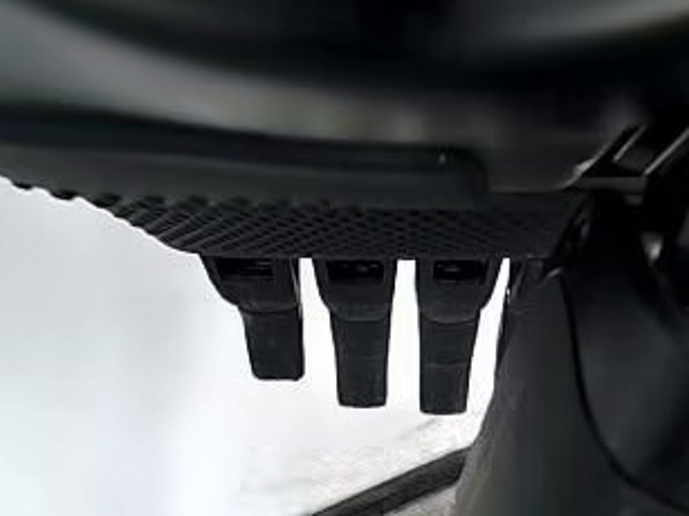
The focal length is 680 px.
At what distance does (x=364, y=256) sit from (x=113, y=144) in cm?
4.3

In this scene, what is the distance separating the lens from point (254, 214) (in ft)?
0.293

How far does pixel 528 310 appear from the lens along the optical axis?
6.8 cm

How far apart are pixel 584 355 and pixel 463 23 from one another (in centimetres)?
2.9

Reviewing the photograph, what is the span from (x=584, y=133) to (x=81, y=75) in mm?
40

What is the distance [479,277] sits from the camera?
122 mm

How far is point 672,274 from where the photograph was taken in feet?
0.196

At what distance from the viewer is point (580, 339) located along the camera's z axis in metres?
0.060

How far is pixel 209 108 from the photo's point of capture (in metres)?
0.059

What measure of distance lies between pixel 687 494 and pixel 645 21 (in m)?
0.037

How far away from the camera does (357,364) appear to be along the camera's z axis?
0.522 feet

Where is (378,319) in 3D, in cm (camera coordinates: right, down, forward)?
(0.7, 1.3, 14.3)

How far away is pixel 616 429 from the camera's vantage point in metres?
0.055

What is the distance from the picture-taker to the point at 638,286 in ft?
0.187

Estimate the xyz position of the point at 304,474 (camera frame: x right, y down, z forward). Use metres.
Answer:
(-0.030, 0.157, 0.481)

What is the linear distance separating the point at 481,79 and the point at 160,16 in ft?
0.076

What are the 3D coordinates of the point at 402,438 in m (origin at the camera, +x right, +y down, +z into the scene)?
(0.044, 0.138, 0.505)

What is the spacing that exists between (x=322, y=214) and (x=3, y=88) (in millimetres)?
38
